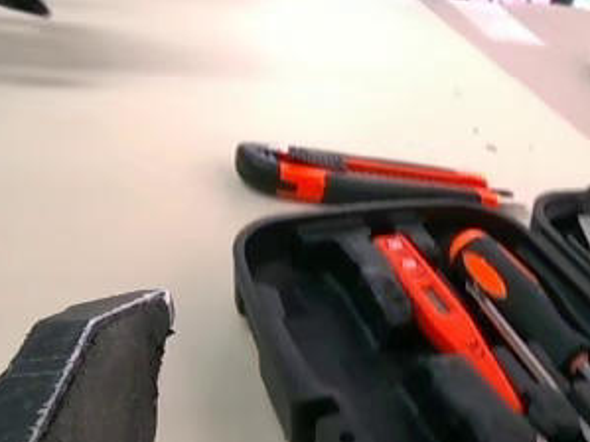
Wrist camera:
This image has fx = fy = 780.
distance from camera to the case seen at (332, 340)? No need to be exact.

Approx. 299 millimeters.

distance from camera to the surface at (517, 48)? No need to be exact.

Approx. 722 millimeters.

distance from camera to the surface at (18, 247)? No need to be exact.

Approx. 334 millimeters.

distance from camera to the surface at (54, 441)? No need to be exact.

Approx. 64 millimeters.

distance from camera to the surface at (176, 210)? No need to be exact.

Approx. 383 millimeters.

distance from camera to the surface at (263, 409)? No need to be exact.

Approx. 275 millimeters.

